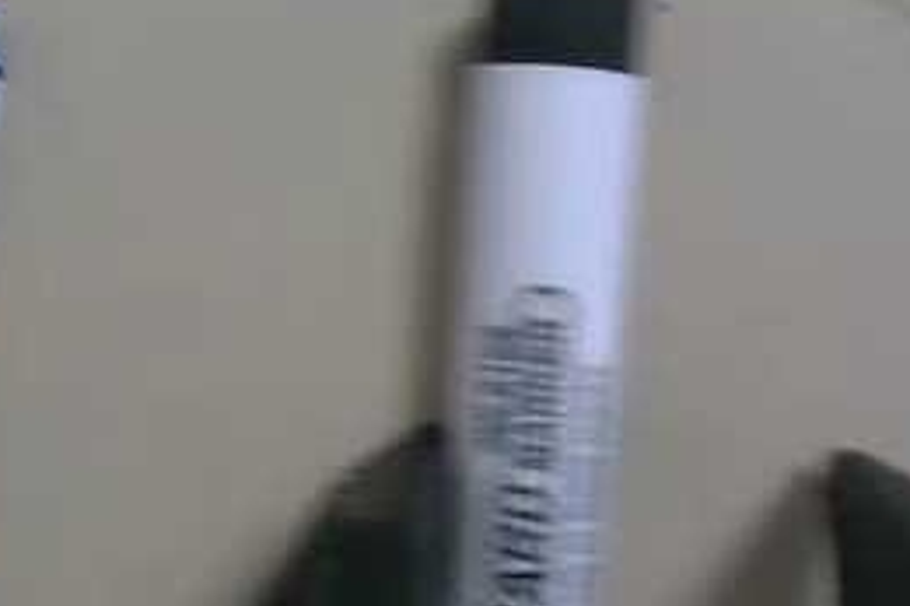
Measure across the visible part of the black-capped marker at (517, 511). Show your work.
Actual size ≈ 1.2 cm
Edges: (456, 507), (599, 518)
Size in pixels = √((599 − 456)² + (518 − 507)²) = 143 px
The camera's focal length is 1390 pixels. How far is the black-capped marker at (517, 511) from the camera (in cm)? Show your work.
Depth = focal length × actual size / size in pixels = 1390 × 1.2 / 143 = 11.7 cm
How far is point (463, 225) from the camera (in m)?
0.122
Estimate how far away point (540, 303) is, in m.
0.118
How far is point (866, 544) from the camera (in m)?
0.111
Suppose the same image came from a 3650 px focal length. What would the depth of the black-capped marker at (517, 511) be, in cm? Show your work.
Depth = focal length × actual size / size in pixels = 3650 × 1.2 / 143 = 30.6 cm
